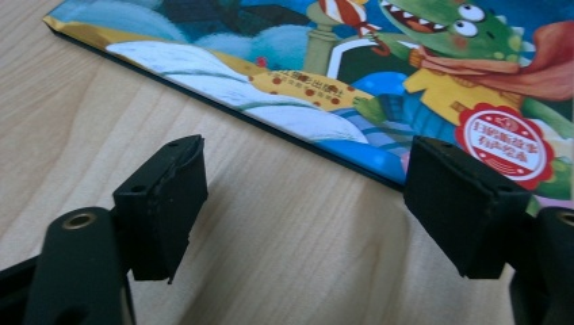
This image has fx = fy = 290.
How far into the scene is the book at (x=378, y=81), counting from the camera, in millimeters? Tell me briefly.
Looks like 119 millimetres.
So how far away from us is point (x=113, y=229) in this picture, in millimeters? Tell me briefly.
Roughly 61 millimetres.
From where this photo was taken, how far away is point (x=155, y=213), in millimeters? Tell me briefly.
Roughly 65 millimetres.
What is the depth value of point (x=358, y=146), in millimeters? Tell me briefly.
Close to 112 millimetres.
